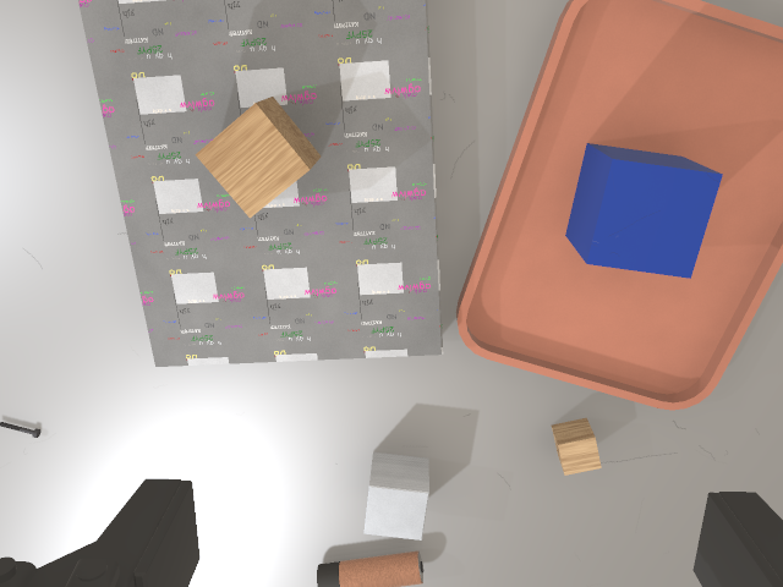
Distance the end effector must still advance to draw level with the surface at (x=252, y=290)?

Something like 23.3 centimetres.

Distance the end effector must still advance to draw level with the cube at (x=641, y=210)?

Something like 20.0 centimetres.

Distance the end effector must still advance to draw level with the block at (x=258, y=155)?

Something like 19.3 centimetres.

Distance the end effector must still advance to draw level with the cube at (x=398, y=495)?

Something like 22.4 centimetres.

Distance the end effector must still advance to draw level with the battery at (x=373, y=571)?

Something like 24.5 centimetres.

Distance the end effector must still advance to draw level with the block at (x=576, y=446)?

Something like 23.6 centimetres.

